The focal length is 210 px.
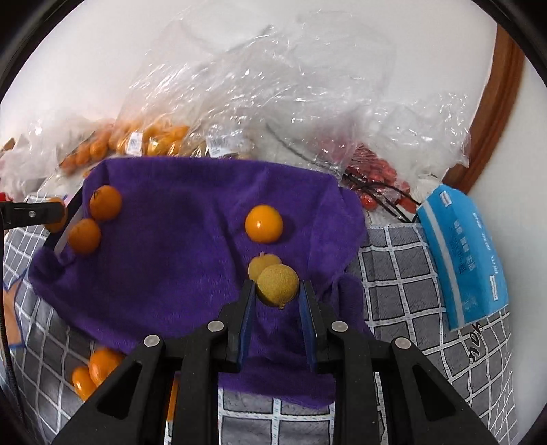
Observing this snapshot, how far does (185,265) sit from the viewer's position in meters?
0.175

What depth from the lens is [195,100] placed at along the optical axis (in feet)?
0.803

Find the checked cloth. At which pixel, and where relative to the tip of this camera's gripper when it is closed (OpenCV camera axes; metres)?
[403, 274], offset (0.129, 0.006, 0.057)

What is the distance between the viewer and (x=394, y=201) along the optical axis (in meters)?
0.248

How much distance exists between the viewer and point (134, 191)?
223 mm

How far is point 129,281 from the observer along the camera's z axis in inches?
6.16

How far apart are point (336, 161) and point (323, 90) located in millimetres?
87

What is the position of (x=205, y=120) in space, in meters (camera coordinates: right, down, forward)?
(-0.092, -0.142, 0.228)

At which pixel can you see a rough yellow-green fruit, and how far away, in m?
(278, 282), 0.111 m

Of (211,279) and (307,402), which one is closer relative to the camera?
(307,402)

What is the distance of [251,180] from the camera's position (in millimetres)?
220

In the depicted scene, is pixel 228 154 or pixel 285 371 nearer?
pixel 285 371

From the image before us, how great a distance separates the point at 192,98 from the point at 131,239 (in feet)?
0.697

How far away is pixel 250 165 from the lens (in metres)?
0.219

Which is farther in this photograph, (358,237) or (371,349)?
(358,237)

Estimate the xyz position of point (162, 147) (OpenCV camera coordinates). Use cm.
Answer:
(-16.7, -12.5, 25.5)

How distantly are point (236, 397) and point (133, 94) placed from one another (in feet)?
1.334

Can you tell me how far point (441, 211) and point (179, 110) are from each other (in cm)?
37.4

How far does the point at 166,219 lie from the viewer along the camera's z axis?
20.2 centimetres
